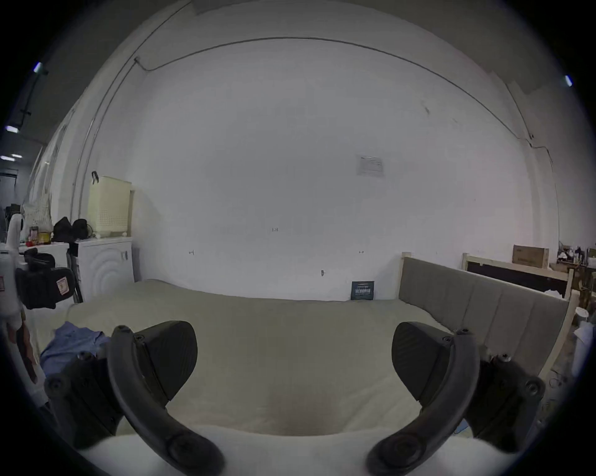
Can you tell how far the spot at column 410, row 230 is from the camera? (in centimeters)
117.0 cm.
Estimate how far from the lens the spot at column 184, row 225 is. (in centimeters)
115.8 cm.
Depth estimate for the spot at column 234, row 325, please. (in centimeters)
71.5 cm.
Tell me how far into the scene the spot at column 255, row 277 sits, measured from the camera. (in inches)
45.9 in.
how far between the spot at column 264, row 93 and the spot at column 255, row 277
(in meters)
1.477 m.
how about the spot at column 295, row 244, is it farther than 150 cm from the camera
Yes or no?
No.
